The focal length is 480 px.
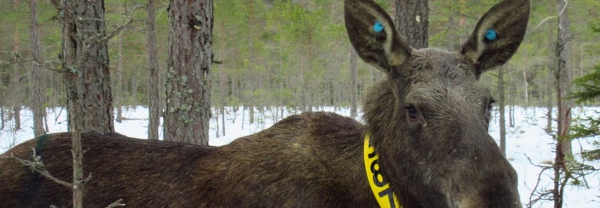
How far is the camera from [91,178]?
10.1 ft

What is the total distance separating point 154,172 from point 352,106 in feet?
71.8

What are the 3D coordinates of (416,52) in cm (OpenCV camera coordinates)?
(67, -30, 278)

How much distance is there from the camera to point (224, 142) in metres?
24.3

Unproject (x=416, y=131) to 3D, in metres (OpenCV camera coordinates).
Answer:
(0.57, 0.13, 2.34)

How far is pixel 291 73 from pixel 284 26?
13410mm

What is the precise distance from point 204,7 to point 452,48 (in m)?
15.5

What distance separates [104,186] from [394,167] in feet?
6.10

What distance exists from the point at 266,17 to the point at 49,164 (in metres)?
31.4

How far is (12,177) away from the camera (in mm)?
3139

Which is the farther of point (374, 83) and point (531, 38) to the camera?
point (531, 38)

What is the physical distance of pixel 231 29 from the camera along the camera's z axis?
3276 cm

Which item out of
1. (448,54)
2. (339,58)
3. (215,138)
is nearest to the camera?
(448,54)

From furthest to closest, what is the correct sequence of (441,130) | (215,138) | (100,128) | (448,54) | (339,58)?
1. (339,58)
2. (215,138)
3. (100,128)
4. (448,54)
5. (441,130)

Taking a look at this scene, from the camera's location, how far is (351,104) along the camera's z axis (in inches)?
1010

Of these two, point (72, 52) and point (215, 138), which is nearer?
point (72, 52)

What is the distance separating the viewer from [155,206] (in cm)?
298

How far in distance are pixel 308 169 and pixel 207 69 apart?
355 cm

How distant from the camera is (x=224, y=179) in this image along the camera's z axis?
291 cm

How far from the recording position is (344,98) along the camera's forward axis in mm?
61689

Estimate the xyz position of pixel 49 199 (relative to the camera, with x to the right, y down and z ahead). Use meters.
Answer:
(-1.60, 0.61, 3.05)

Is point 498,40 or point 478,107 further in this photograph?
point 498,40

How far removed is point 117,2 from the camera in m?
23.1
